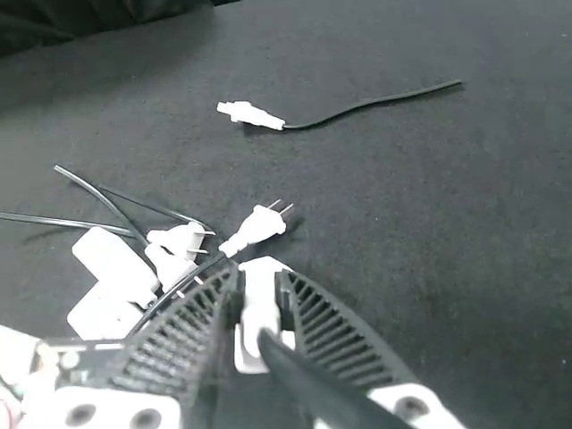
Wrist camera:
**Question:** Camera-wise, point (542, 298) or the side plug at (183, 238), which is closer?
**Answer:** Point (542, 298).

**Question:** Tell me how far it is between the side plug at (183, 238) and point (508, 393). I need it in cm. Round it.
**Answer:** Approximately 18 centimeters.

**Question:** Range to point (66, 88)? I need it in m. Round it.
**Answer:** Approximately 0.38 meters.

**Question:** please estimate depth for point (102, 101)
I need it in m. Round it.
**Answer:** Approximately 0.35 meters.

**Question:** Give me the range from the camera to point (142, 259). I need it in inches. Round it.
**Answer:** Approximately 10 inches.

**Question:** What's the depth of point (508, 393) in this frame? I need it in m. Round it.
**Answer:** Approximately 0.17 meters.

